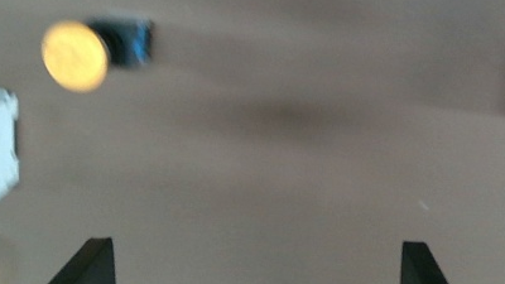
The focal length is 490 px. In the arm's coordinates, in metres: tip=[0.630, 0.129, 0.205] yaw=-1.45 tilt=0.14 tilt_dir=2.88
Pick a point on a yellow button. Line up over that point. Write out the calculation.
Yellow button: at (73, 49)
Going straight down, the gripper lands at: (292, 87)
Error right in the picture ≈ -0.124 m
Error up in the picture ≈ 0.044 m
Picture right, in the arm's axes = (cos(yaw), sin(yaw)) = (cos(-1.45), sin(-1.45)) = (0.121, -0.993)
Picture up, in the arm's axes = (-sin(yaw), cos(yaw)) = (0.993, 0.121)
Move = error right × picture right + error up × picture up = -0.124 × (0.121, -0.993) + 0.044 × (0.993, 0.121) = (0.029, 0.128) m
Goal = tip + move = (0.630, 0.129) + (0.029, 0.128) = (0.659, 0.257) m
Length of the move = √(0.029² + 0.128²) = 0.131 m
Lined up before moving (within 0.02 m)? 0.131 ≥ 0.02, so no
